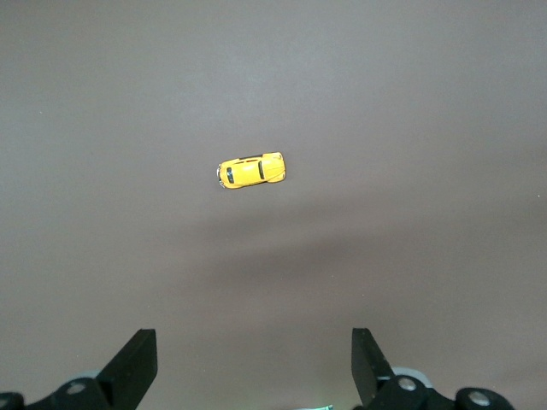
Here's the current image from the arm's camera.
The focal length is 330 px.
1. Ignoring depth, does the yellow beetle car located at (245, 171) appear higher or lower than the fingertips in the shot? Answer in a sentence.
In the shot, the yellow beetle car located at (245, 171) appears higher than the fingertips.
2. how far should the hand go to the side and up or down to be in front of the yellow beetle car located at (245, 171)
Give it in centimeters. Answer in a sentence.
For a straight-on approach to the yellow beetle car located at (245, 171), shift the end effector 3.8 cm left and 8.9 cm up.
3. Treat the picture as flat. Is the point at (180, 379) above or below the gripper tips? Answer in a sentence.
In the picture, the point at (180, 379) is below the gripper tips.
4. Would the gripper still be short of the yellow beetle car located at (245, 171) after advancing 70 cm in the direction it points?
no
